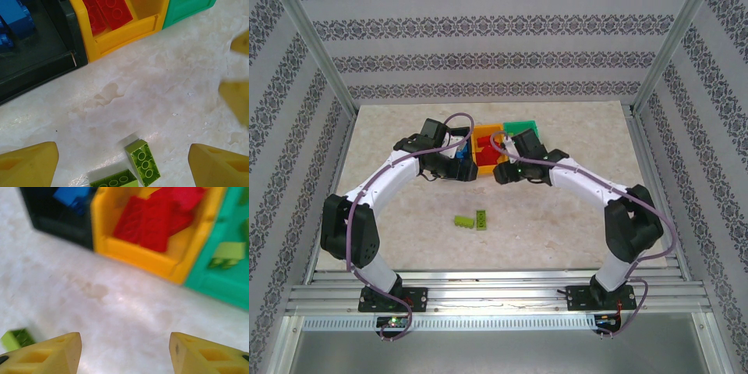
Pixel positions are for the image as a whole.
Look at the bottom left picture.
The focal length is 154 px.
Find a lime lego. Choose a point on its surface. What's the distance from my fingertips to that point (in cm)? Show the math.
Where the fingertips would meet: at (125, 340), depth: about 9.3 cm
Lime lego: at (227, 251), depth: about 16.8 cm
Ahead = object depth - fingertip depth = 16.8 - 9.3 = 7.5 cm
Right of the fingertips: about 11.3 cm
Down from the fingertips: about -6.9 cm
Straight-line distance = sqrt(ahead^2 + right^2 + down^2) = sqrt(7.5^2 + 11.3^2 + (-6.9)^2) = 15.2 cm
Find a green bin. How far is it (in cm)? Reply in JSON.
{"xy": [218, 284], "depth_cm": 15.5}
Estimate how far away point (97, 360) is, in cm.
21.4
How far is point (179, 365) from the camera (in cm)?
7.8
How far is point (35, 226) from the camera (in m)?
0.23
